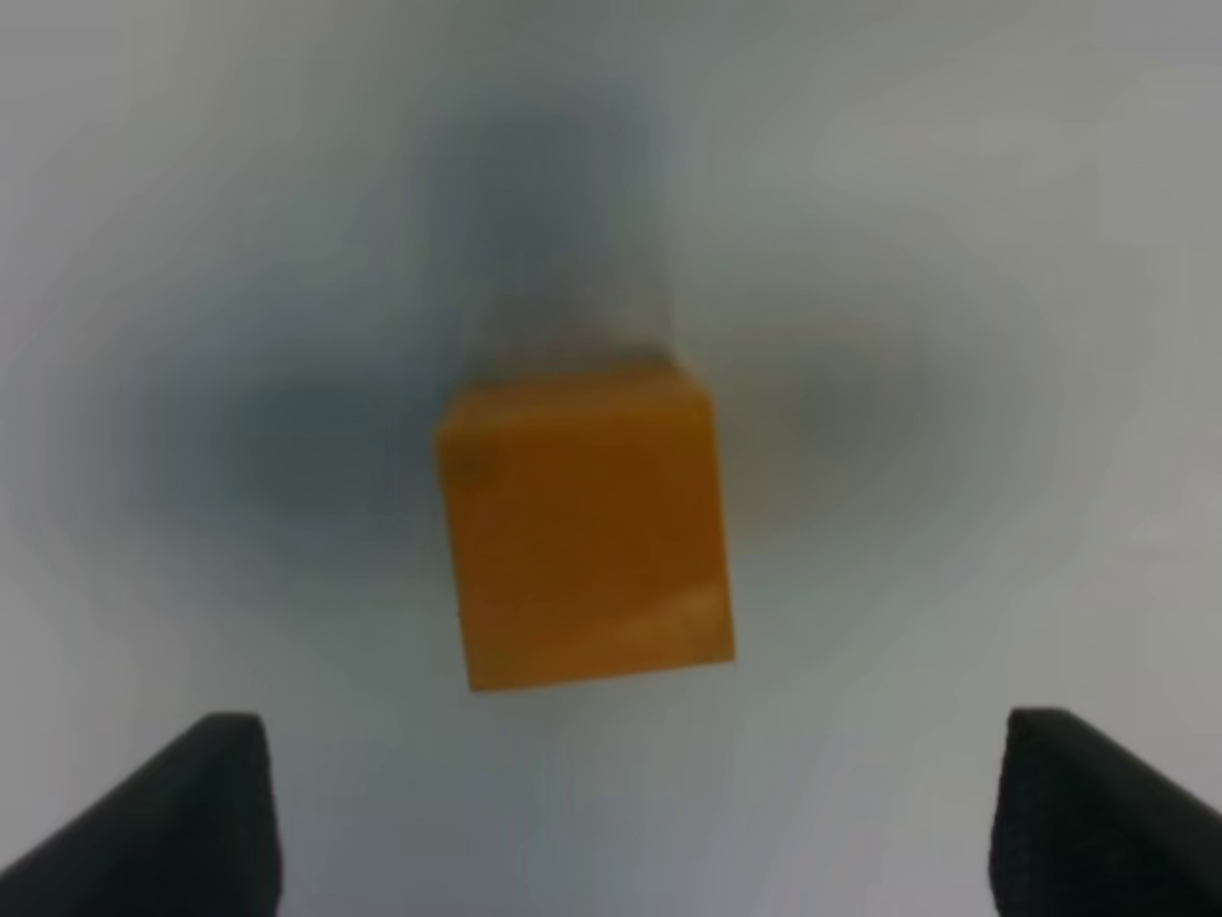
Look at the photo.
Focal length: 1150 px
- How much is the width of the orange block in millimeters? Reply in plain English.
- 38mm wide.
- From where this photo was taken, how far away is the orange block in millimeters? Reply in plain English.
- Around 162mm.
